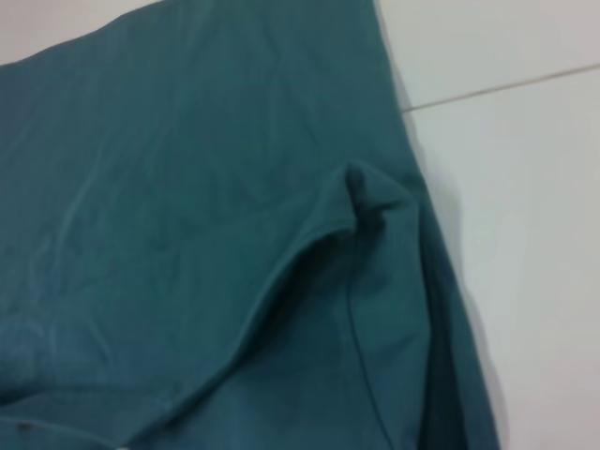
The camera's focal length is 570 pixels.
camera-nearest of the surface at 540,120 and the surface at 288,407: the surface at 288,407
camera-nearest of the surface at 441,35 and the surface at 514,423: the surface at 514,423
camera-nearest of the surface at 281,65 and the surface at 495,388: the surface at 495,388
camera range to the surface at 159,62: 46.2cm
